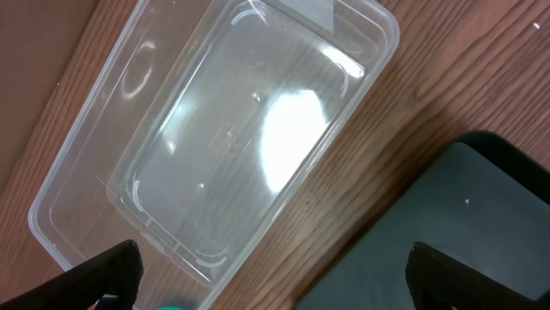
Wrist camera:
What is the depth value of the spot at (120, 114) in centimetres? 30.3
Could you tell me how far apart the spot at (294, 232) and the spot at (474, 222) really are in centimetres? 17.4
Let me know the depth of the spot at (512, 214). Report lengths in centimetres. 25.4
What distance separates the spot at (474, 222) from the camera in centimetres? 26.1
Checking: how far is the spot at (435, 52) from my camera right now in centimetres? 26.1
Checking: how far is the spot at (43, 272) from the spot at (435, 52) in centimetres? 56.8
